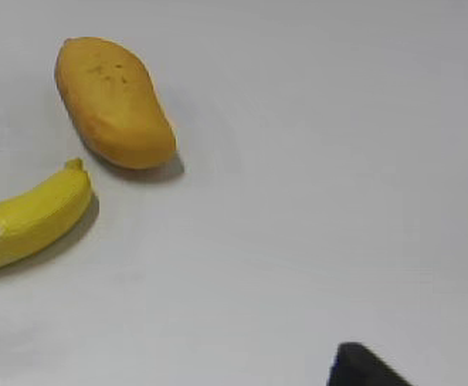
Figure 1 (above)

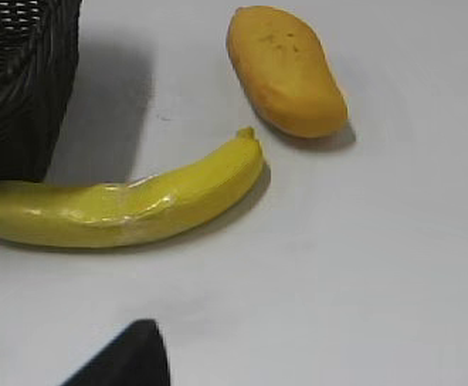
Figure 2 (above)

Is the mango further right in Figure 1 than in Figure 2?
No.
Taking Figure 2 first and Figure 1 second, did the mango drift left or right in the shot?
Left.
